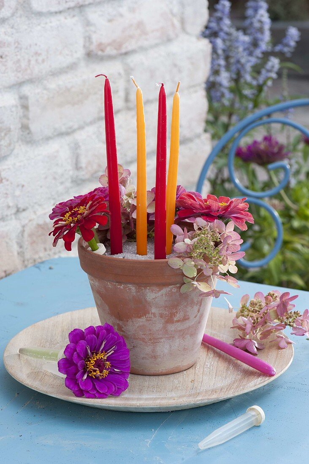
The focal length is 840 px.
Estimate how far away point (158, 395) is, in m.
0.861
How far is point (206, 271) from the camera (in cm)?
84.3
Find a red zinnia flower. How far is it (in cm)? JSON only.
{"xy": [214, 209], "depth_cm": 85.6}
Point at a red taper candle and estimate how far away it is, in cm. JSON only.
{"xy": [112, 171], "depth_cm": 86.7}
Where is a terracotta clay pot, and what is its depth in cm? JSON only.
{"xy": [147, 310], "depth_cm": 86.8}
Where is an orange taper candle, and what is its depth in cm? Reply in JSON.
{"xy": [141, 176], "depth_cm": 86.2}
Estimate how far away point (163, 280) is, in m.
0.846
